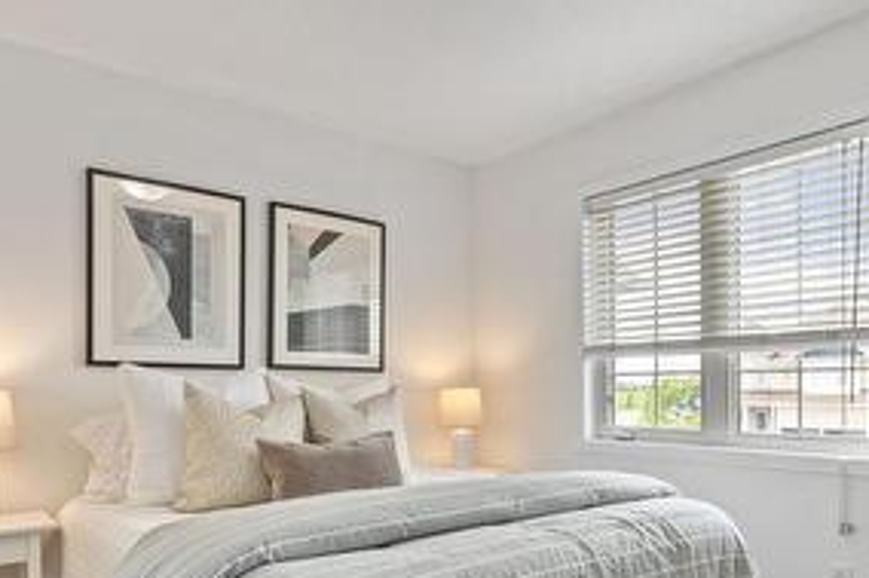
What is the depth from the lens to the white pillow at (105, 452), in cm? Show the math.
Edges: (96, 416), (112, 501)
True size across the view ≈ 32.3 cm
Size in pixels = √((112 − 96)² + (501 − 416)²) = 86 px
Focal length ≈ 730 px
Depth = focal length × true size ÷ size in pixels = 730 × 32.3 ÷ 86 = 274.2 cm
